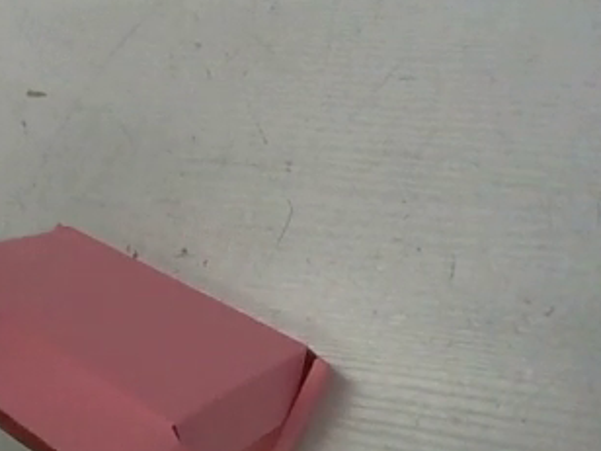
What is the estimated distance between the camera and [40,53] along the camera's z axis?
0.371m

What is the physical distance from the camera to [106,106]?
34.9 cm

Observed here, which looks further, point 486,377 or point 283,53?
point 283,53

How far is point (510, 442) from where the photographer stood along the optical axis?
0.260 m

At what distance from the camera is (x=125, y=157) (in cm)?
33.7

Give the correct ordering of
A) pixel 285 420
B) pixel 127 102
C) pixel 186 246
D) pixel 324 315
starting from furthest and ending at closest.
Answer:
pixel 127 102 → pixel 186 246 → pixel 324 315 → pixel 285 420

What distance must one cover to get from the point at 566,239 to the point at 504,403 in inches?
2.35

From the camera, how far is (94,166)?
0.340 meters

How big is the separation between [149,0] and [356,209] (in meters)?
0.150

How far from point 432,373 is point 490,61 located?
4.74 inches

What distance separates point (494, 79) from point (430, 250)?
71 millimetres

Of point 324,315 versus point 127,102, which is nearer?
point 324,315

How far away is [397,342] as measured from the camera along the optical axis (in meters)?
0.280

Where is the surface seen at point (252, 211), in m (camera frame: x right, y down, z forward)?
(-0.020, -0.006, 0.311)

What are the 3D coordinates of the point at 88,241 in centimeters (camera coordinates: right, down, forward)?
(-9.1, 0.7, 32.3)

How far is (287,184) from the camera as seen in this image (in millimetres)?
311

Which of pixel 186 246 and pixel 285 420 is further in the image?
pixel 186 246

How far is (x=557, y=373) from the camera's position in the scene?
0.263 meters

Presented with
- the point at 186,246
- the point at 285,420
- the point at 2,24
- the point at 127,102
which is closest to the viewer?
the point at 285,420

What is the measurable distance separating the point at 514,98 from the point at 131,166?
15.8 cm

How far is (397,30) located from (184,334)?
153 mm

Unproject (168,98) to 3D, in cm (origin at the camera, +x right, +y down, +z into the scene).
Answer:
(-5.9, -5.7, 34.0)

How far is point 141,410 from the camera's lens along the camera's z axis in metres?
0.198
